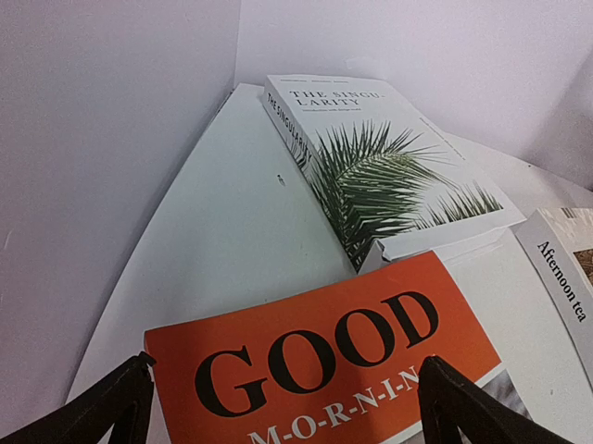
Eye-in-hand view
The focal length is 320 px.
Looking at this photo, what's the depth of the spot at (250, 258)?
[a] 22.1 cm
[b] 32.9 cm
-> a
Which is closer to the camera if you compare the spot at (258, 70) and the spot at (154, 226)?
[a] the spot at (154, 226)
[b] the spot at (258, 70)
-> a
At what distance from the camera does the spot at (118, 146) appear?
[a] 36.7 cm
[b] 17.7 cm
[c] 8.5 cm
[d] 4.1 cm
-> b
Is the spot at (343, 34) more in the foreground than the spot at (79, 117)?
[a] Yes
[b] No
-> b
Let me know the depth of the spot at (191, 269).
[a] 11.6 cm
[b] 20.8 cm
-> b
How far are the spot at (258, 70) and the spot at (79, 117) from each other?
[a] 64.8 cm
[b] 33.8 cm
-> b
